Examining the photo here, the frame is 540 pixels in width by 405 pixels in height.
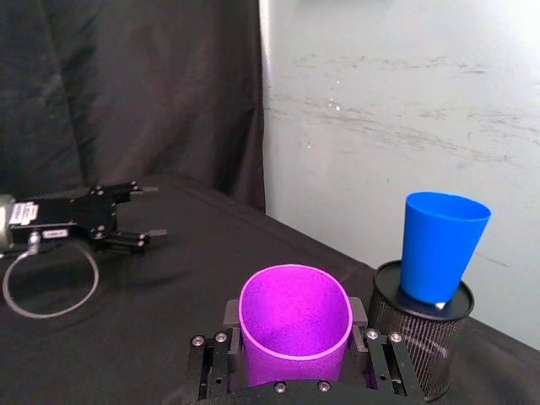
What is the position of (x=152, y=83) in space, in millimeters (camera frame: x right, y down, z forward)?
(-282, -287, 797)

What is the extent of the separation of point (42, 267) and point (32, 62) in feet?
1.45

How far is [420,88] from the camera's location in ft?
2.10

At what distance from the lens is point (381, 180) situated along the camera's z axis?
75.2 cm

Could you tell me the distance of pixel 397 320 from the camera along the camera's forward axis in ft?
0.90

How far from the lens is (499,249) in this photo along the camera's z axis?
59.7cm

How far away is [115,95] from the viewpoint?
762mm

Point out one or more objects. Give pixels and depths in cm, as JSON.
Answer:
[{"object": "blue cup", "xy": [440, 245], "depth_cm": 25.1}, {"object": "purple cup", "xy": [294, 324], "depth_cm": 17.4}]

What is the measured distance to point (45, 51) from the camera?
2.182 ft

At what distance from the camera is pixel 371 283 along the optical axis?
1.510 ft

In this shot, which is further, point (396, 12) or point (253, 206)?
point (253, 206)

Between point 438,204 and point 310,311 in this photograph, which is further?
point 438,204

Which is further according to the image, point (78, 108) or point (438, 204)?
point (78, 108)

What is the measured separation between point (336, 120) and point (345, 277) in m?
0.46

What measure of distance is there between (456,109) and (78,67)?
2.509 ft

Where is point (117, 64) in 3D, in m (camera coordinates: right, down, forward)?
(-0.343, -0.314, 0.747)

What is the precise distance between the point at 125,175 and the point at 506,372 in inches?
32.13

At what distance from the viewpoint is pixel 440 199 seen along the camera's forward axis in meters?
0.30
